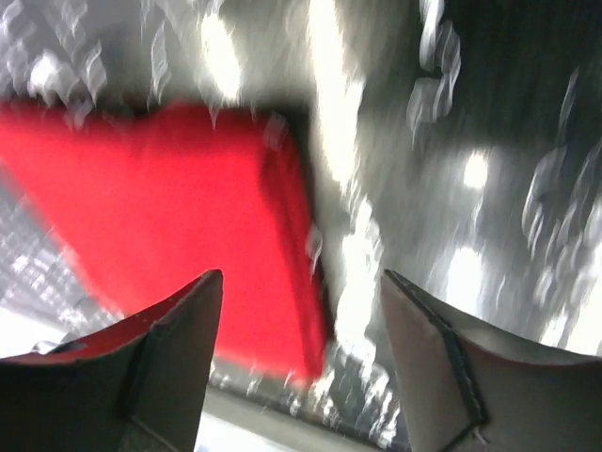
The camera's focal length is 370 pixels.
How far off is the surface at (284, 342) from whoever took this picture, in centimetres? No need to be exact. around 25 cm
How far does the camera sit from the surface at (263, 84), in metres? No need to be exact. around 0.17 m
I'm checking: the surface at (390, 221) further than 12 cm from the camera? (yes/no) yes
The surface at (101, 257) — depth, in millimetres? around 294 mm
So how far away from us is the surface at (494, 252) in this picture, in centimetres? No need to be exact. around 18 cm
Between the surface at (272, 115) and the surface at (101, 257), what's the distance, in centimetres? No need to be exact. around 20 cm
